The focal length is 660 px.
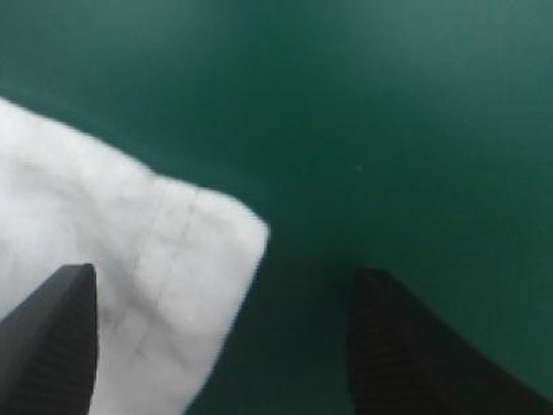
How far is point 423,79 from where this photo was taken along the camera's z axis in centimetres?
12.0

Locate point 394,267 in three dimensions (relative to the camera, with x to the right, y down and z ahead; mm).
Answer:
(23, 12, 137)

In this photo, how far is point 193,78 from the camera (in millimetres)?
119

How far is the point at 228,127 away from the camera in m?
0.124

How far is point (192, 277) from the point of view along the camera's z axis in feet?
0.435

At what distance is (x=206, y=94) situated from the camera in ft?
0.396

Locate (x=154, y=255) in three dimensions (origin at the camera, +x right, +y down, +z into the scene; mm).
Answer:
(-24, 9, 130)

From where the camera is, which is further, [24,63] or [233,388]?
[233,388]

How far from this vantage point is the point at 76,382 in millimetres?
108

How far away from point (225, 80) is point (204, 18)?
0.040 feet

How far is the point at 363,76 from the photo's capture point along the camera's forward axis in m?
0.120

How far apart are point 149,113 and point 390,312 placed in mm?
56

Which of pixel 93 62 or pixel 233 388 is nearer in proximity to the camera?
pixel 93 62

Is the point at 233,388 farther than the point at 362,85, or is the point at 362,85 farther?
the point at 233,388

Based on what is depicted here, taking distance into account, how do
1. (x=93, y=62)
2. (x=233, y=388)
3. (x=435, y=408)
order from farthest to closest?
(x=233, y=388), (x=93, y=62), (x=435, y=408)

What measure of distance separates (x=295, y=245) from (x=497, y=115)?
4.5 centimetres

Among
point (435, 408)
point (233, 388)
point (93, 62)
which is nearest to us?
point (435, 408)

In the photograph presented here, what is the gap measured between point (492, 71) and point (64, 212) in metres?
0.084

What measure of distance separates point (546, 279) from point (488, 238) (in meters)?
0.015

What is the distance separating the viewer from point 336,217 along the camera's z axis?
0.132 metres

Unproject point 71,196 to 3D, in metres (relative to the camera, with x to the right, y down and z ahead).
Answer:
(-0.040, -0.002, 0.129)

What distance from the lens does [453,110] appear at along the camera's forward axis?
0.123 metres
